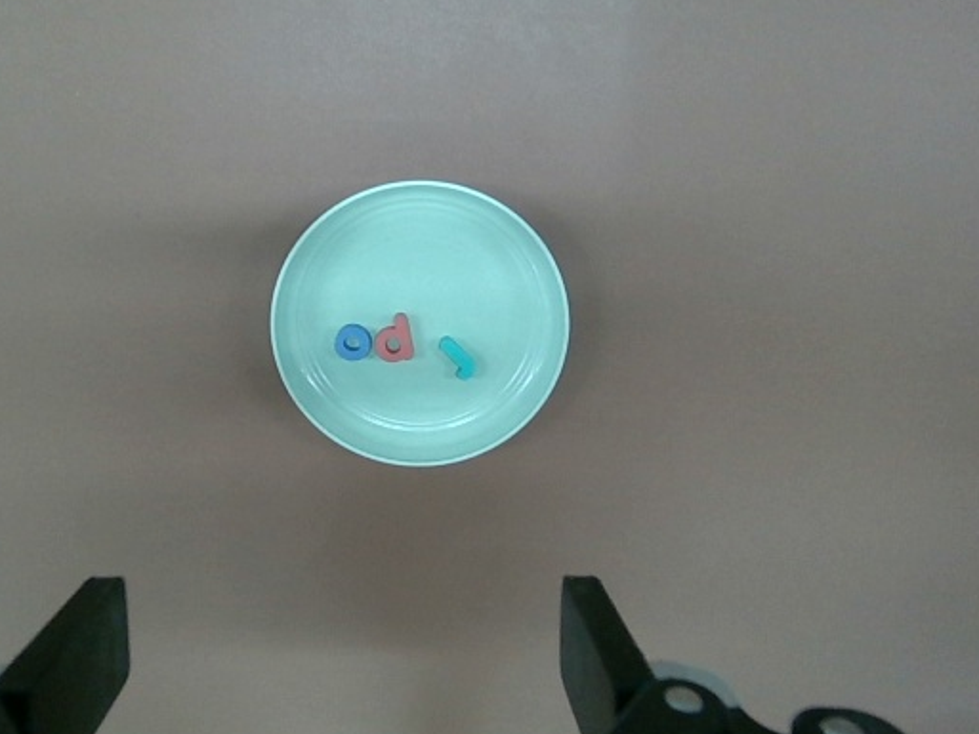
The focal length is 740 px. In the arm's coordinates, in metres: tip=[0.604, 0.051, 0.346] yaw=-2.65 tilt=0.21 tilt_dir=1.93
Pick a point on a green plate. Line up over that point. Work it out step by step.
Green plate: at (432, 252)
Where the gripper would land: (392, 251)
Offset right in the image ≈ 0.028 m
Offset up in the image ≈ -0.001 m
Image right, in the arm's axes = (cos(yaw), sin(yaw)) = (cos(-2.65), sin(-2.65)) = (-0.882, -0.472)
Image up, in the arm's axes = (-sin(yaw), cos(yaw)) = (0.472, -0.882)
Move = offset right * image right + offset up * image up = 0.028 * (-0.882, -0.472) + (-0.001) * (0.472, -0.882) = (-0.025, -0.012) m
New position = tip + move = (0.604, 0.051) + (-0.025, -0.012) = (0.579, 0.039) m
Distance to move = sqrt((-0.025)^2 + (-0.012)^2) = 0.028 m
Lined up before the move (within 0.02 m)? 0.028 >= 0.02, so no
